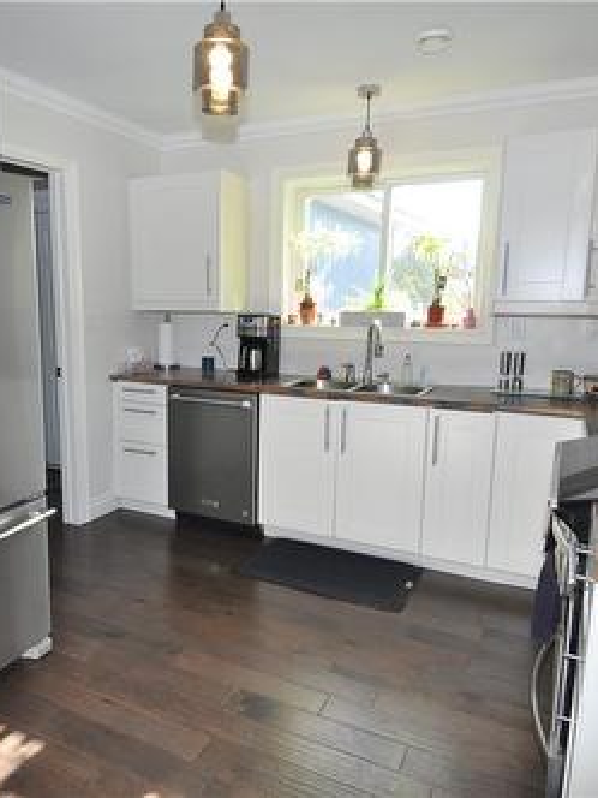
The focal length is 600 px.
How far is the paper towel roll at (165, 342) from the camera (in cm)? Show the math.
Edge pixels: (163, 317), (166, 369)
Real size ~ 36.3 cm
Size in the image = sqrt((166 - 163)**2 + (369 - 317)**2) = 52 px
Distance = focal length * real size / size in the image = 600 * 36.3 / 52 = 418.8 cm
